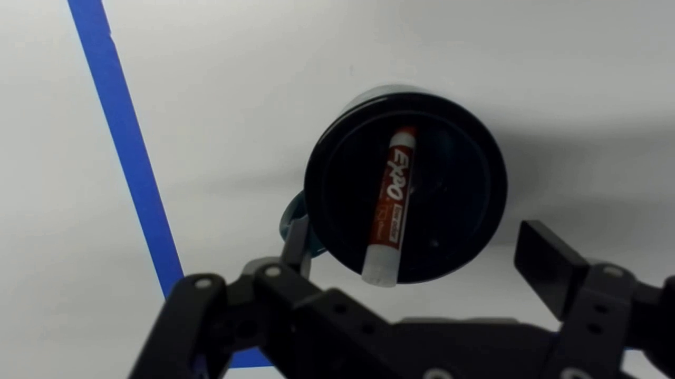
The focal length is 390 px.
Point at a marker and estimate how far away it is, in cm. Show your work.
Pixel: (393, 205)
Edges: (376, 204), (407, 208)
Size in pixels = sqrt((407 - 376)^2 + (208 - 204)^2) = 31 px
Real size: about 1.6 cm
Distance = focal length * real size / size in pixels = 390 * 1.6 / 31 = 20.1 cm
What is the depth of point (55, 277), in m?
0.342
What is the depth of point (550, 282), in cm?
13.5
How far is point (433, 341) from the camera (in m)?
0.088
